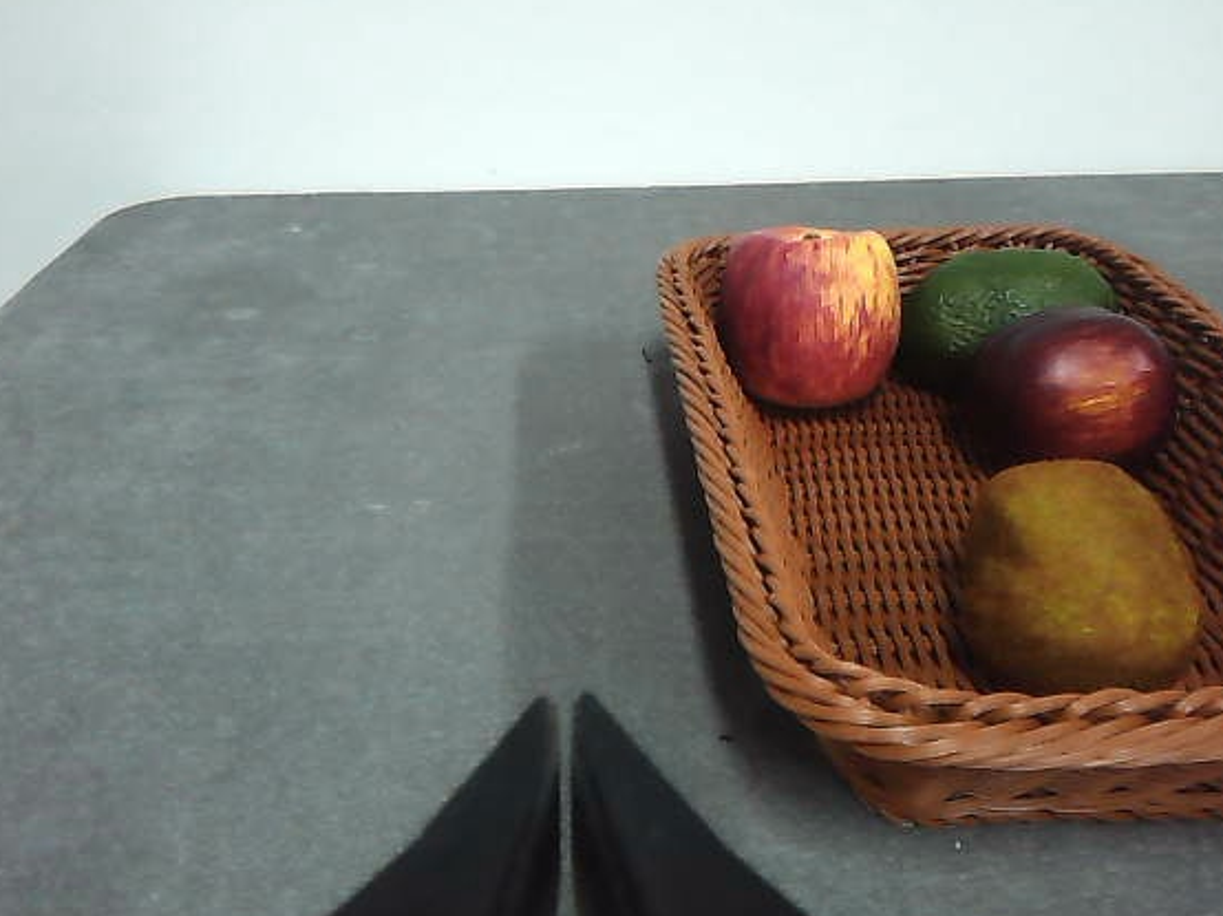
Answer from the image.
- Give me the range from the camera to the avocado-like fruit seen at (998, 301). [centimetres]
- 38.4 cm
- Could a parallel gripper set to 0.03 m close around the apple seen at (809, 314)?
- No
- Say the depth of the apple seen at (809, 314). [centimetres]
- 37.0 cm
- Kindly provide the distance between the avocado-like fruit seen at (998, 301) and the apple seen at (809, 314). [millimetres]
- 77 mm
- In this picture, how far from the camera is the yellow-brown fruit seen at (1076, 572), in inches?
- 9.9 in
